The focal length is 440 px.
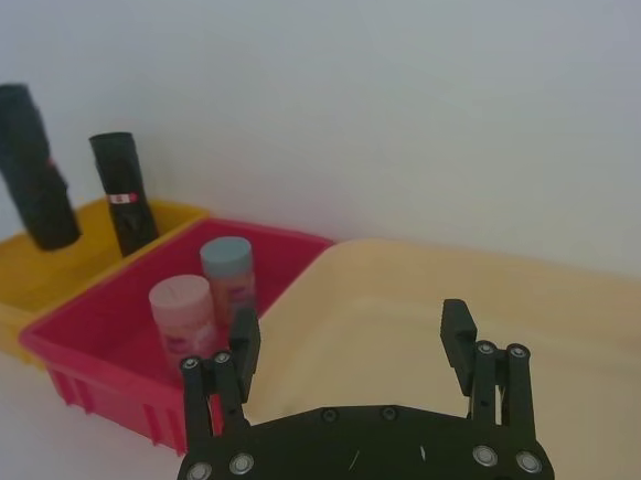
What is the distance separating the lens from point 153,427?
31.4 cm

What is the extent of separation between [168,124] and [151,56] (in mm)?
77

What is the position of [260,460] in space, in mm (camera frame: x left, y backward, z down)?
(15, -107, 54)

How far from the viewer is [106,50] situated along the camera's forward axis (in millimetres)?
522

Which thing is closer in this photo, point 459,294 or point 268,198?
point 459,294

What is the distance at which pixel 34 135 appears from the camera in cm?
38.0

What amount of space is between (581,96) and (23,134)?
1.485 ft

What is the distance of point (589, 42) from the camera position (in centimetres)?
29.9

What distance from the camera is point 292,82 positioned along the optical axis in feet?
1.425

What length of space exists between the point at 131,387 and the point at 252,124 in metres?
0.295

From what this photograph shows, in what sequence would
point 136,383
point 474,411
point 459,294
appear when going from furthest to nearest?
point 459,294 > point 136,383 > point 474,411

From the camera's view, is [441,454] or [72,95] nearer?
[441,454]

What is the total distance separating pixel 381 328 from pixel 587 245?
0.201 m

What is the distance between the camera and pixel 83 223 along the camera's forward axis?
56.7 centimetres

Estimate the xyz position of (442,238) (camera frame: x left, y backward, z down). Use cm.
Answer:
(-12.2, -42.9, -0.1)

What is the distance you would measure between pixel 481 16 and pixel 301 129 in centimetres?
19.9

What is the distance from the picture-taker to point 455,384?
0.368 metres

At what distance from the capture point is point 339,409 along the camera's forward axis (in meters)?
0.119

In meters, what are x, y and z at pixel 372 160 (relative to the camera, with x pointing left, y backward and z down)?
(-0.052, -0.432, -0.080)

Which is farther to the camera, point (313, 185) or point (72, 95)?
point (72, 95)

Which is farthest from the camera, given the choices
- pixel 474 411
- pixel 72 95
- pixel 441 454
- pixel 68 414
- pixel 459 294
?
pixel 72 95

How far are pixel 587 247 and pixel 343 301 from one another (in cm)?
23.2

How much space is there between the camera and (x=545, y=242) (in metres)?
0.384
